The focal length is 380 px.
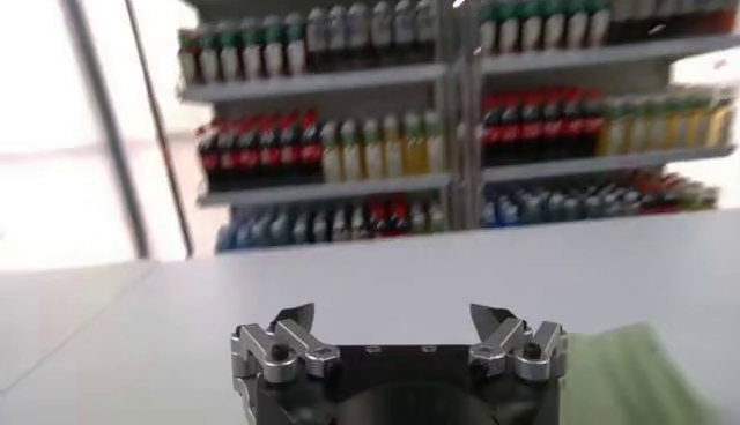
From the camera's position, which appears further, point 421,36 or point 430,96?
point 430,96

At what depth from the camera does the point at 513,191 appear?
1.489 metres

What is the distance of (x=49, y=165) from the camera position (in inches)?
74.62

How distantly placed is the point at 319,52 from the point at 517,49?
64.9 centimetres

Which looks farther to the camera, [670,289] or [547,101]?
[547,101]

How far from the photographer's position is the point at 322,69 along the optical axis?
1.249m

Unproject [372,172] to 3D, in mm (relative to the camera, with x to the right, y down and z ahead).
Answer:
(9, -158, 1314)

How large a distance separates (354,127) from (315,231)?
1.283ft

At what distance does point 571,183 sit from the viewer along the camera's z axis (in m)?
1.547

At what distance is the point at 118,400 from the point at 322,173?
103.8 centimetres

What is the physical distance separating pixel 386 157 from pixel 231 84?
21.81 inches

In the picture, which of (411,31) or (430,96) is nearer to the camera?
(411,31)

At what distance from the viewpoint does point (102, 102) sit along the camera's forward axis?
1779mm

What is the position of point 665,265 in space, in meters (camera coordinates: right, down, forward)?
(0.374, 0.059, 0.479)

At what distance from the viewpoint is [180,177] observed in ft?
6.071

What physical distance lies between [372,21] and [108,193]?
1619mm

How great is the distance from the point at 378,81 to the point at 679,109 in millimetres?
1011

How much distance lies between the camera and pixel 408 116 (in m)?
1.323

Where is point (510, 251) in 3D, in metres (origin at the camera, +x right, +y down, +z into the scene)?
(0.204, 0.047, 0.555)

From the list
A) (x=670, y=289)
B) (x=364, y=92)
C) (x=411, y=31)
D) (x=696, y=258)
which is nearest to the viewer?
(x=670, y=289)

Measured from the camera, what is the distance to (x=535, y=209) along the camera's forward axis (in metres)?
1.345

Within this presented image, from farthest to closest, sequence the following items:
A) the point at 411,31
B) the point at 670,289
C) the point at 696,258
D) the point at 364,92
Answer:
the point at 364,92 → the point at 411,31 → the point at 696,258 → the point at 670,289

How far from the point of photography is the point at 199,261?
0.616m
